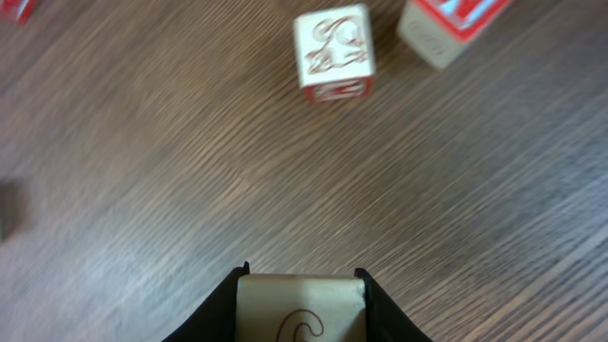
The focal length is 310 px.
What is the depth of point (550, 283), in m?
0.141
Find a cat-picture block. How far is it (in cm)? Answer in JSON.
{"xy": [332, 31], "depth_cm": 12.8}
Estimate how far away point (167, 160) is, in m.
0.170
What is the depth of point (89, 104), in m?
0.178
